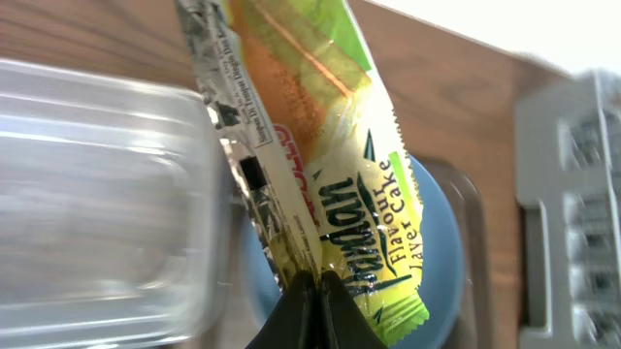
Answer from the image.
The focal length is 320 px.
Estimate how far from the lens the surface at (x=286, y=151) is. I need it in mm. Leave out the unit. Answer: 100
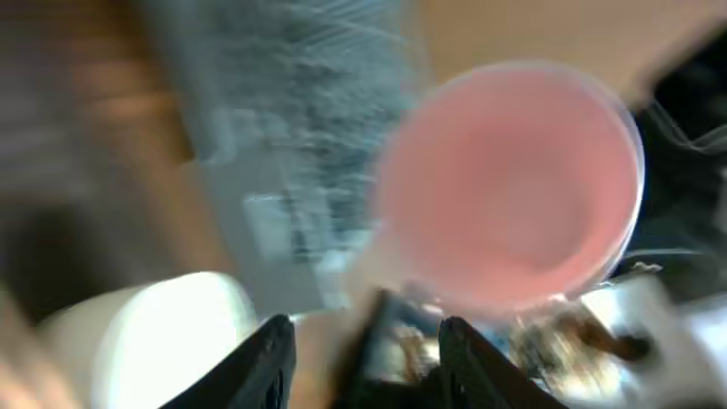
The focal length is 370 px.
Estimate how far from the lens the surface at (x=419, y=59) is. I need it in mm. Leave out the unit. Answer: 749
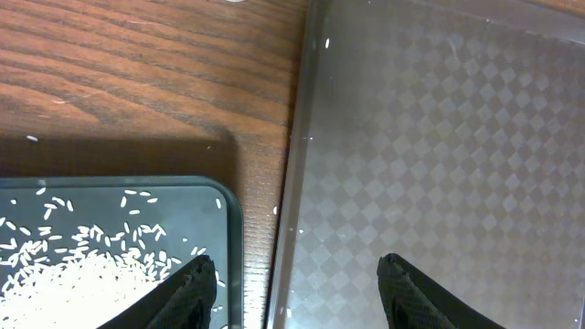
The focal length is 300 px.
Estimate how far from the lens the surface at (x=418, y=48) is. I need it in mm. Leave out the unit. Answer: 230
